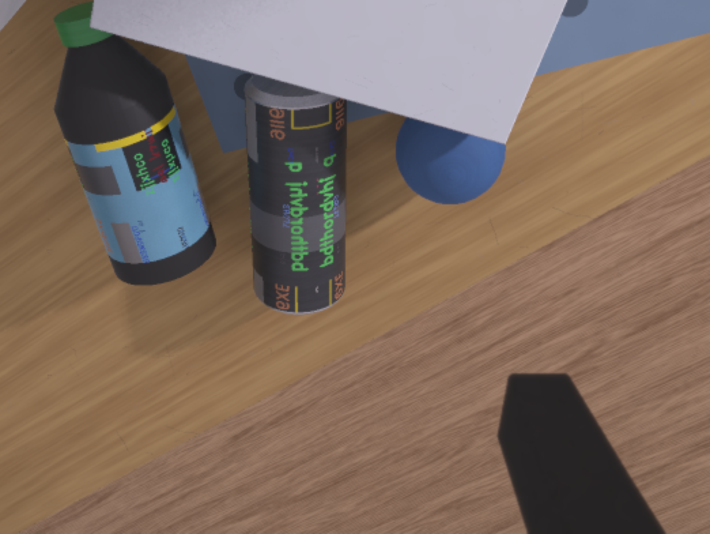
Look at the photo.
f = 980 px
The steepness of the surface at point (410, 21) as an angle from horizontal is 0°.
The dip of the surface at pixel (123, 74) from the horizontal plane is 54°.
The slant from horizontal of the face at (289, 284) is 7°.
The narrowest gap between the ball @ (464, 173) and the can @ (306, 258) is 1.0 inches.
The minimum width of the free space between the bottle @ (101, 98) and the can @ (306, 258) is 0.8 inches.
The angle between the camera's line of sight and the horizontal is 56°.
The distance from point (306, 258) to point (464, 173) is 3.9 inches.
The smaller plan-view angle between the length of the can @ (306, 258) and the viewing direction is 3°.
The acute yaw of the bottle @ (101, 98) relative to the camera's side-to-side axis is 79°.
